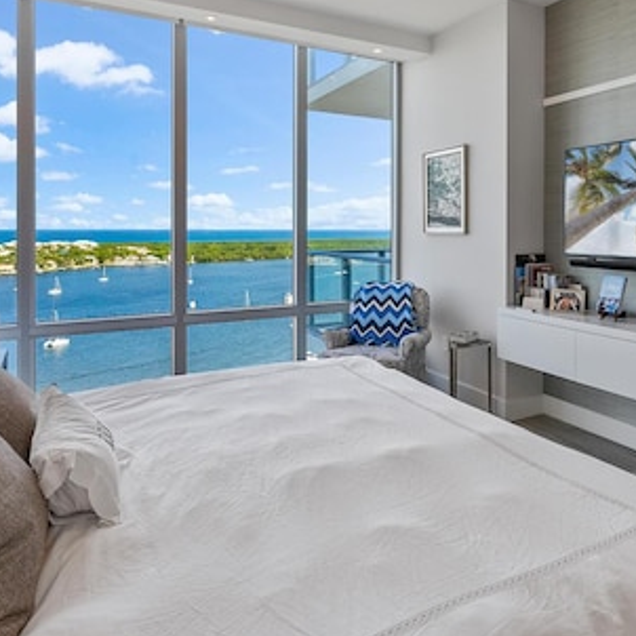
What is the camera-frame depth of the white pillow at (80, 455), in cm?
122.0
